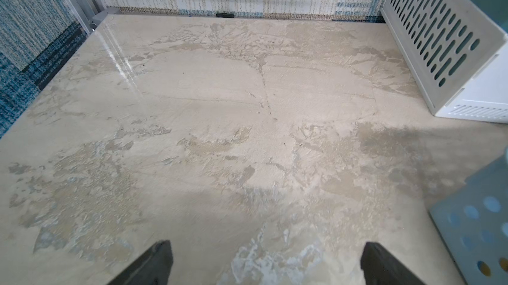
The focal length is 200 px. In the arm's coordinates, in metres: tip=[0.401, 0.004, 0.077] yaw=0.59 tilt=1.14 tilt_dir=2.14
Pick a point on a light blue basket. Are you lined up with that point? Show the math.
Light blue basket: at (502, 222)
Going straight down, the gripper lands at: (266, 271)
Offset right in the picture ≈ 0.130 m
Offset up in the picture ≈ 0.016 m
Picture right, in the arm's axes = (cos(yaw), sin(yaw)) = (cos(0.59), sin(0.59)) = (0.831, 0.556)
Picture up, in the arm's axes = (-sin(yaw), cos(yaw)) = (-0.556, 0.831)
Move = offset right · picture right + offset up · picture up = 0.130 · (0.831, 0.556) + 0.016 · (-0.556, 0.831) = (0.099, 0.086) m
New position = tip + move = (0.401, 0.004) + (0.099, 0.086) = (0.500, 0.090) m
Length of the move = √(0.099² + 0.086²) = 0.131 m
Lined up (within 0.02 m)? 0.131 ≥ 0.02, so no
